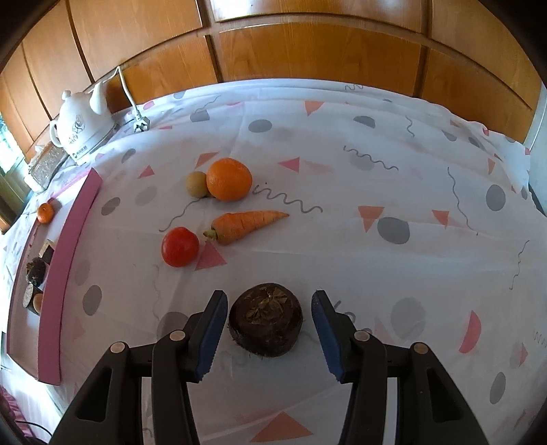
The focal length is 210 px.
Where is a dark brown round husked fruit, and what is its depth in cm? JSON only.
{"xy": [266, 320], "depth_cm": 10.7}
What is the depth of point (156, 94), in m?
0.347
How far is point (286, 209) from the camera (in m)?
0.173
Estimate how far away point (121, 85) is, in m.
0.313
